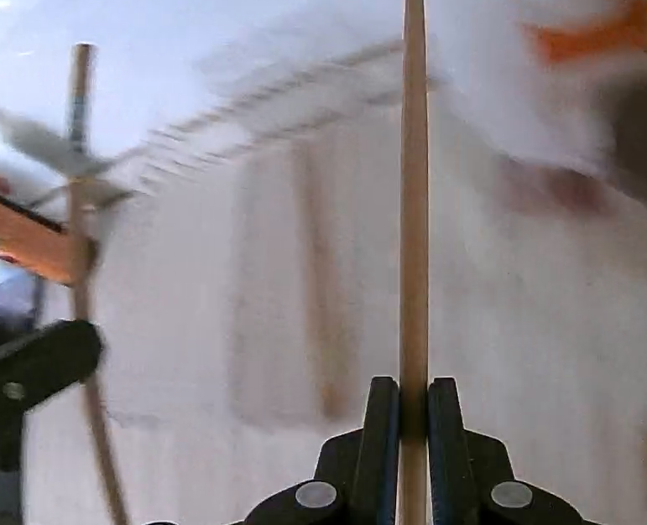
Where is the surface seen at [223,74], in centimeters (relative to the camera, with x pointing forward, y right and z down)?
(39.0, -8.3, -14.8)

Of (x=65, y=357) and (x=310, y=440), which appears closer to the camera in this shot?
(x=65, y=357)

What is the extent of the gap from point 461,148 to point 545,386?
170 mm

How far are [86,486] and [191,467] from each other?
6.40 inches

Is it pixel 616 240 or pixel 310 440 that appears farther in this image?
pixel 310 440

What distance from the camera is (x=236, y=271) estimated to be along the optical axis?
41.7 cm

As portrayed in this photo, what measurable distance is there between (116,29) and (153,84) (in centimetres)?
6.8

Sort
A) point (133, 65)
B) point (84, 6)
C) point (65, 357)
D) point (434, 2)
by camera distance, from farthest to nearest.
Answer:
point (133, 65) → point (84, 6) → point (434, 2) → point (65, 357)

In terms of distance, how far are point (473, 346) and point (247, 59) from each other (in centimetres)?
26.5

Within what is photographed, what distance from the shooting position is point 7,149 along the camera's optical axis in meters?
0.488

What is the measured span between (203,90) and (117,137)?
0.411ft

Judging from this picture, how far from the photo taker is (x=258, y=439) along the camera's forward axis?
0.357m

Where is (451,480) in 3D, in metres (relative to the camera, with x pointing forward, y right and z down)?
(0.078, 0.020, 0.036)

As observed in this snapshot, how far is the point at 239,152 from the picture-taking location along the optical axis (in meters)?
0.462

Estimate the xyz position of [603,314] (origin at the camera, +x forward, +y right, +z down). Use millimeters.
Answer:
(260, 156, 30)

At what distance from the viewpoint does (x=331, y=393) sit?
338mm

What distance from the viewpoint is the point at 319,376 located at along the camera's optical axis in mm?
346

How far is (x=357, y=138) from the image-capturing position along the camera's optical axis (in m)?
0.392

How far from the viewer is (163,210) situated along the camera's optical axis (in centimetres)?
49.9

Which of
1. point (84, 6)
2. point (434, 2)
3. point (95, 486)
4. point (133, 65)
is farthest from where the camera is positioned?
point (95, 486)

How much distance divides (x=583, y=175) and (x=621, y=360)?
0.116 m

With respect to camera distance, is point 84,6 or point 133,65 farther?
point 133,65

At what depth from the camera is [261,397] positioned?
366mm
